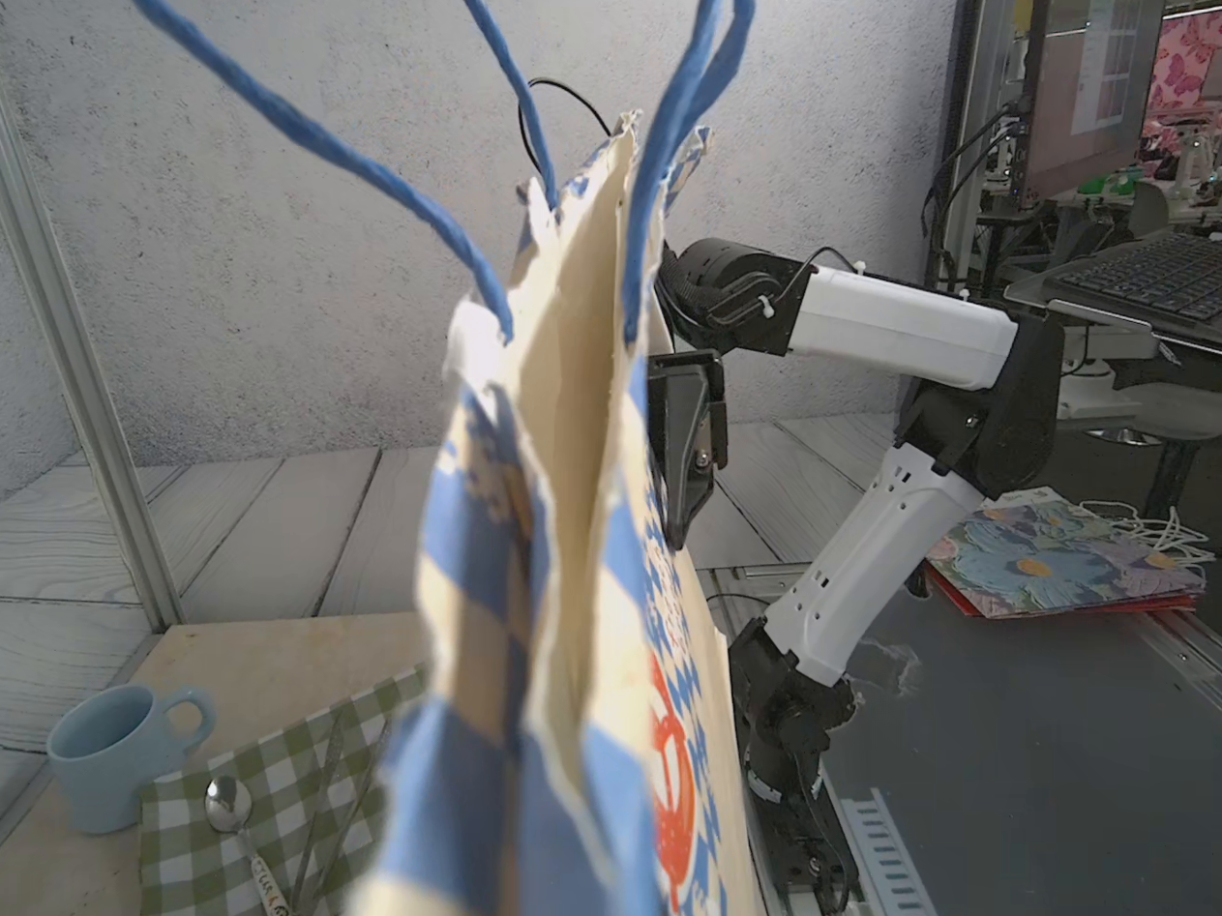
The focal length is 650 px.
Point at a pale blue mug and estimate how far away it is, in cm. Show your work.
Pixel: (114, 743)
Edge pixels: (75, 706), (160, 776)
Span in the image = sqrt((160 - 75)^2 + (776 - 706)^2) = 110 px
Actual span: about 10.7 cm
Distance from the camera = focal length * actual span / span in the image = 650 * 10.7 / 110 = 63.2 cm
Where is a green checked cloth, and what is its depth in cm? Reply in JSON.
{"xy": [204, 912], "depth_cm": 52.1}
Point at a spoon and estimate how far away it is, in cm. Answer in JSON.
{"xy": [230, 799], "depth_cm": 59.8}
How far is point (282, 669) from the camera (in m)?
0.77
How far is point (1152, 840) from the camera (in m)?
0.54
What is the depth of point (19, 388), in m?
0.70
